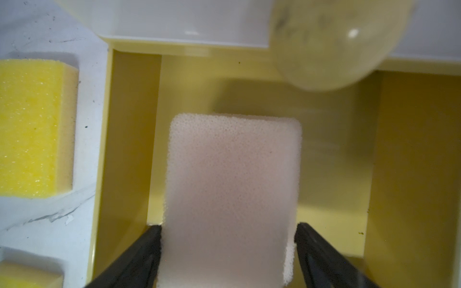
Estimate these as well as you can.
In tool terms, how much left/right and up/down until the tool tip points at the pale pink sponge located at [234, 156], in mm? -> right by 3 and up by 42
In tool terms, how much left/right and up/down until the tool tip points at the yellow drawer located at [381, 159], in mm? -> right by 121 and up by 18
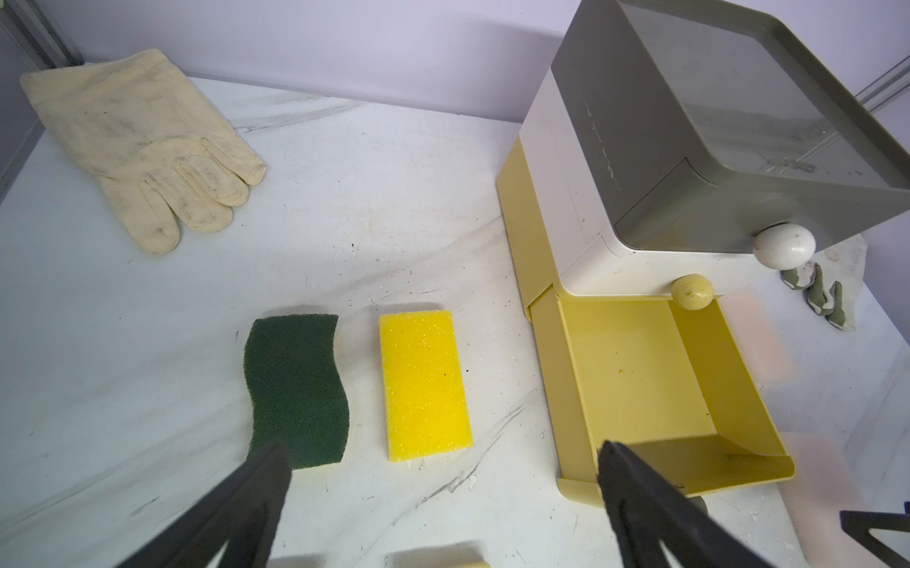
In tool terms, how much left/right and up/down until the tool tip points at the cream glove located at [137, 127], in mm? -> left by 322 and up by 70
